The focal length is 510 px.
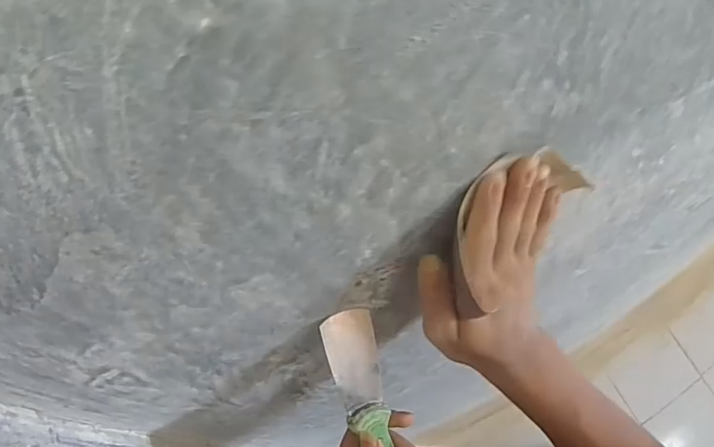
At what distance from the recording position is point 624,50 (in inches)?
9.27

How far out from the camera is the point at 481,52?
196mm

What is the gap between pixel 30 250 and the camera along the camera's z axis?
0.597ft

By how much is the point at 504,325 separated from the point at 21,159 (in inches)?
12.14

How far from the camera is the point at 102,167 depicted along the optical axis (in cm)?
16.6

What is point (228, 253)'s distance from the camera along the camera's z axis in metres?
0.241

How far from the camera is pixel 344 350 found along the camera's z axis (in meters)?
0.351

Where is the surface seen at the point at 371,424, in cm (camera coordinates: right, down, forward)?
(1.0, 14.8, 35.4)

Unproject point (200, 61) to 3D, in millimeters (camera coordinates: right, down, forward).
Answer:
(-50, -50, 149)

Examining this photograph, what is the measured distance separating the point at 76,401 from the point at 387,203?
266mm

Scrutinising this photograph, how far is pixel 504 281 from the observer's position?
0.337 meters

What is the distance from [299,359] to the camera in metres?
0.404

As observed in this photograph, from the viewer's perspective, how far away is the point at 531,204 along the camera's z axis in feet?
0.999

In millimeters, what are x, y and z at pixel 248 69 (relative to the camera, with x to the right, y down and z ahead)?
(-36, -50, 159)

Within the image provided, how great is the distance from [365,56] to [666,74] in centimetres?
22.7
